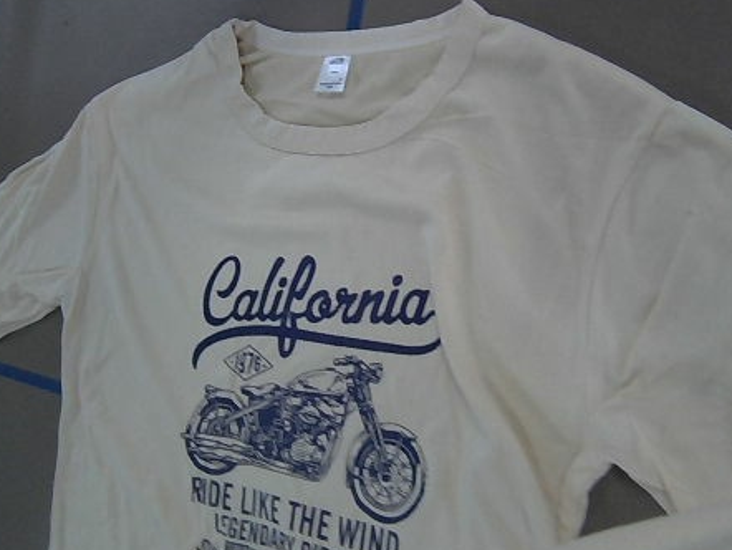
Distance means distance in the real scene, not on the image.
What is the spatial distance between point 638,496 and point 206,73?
1.258ft

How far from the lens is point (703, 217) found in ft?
1.210

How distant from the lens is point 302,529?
0.453 meters

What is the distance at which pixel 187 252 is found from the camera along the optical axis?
1.734 feet

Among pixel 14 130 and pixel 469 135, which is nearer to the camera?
pixel 469 135

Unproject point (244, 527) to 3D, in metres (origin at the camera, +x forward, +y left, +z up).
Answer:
(0.479, 0.076, -0.159)

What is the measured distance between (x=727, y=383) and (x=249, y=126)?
327 mm

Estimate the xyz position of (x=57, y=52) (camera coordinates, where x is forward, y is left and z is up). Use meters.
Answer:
(0.619, 0.252, 0.182)

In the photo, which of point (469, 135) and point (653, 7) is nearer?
point (653, 7)

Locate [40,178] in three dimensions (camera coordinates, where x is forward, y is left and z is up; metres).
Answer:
(0.613, 0.263, 0.078)

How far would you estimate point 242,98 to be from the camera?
0.517m

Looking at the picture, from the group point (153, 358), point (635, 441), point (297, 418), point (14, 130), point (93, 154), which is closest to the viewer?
point (635, 441)

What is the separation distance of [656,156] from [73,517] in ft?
1.524

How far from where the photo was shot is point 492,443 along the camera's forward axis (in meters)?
0.406

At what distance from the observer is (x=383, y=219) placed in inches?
17.92

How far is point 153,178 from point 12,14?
0.783 feet

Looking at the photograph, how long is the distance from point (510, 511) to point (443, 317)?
10.8 cm

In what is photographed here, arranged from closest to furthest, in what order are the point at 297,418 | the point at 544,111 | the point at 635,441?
the point at 635,441 → the point at 544,111 → the point at 297,418

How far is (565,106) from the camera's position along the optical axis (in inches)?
16.02

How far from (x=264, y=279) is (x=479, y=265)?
5.83 inches

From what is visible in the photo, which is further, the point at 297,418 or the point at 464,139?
the point at 297,418

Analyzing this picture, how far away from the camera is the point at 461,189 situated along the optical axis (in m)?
0.432

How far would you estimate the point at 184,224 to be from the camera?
532 millimetres
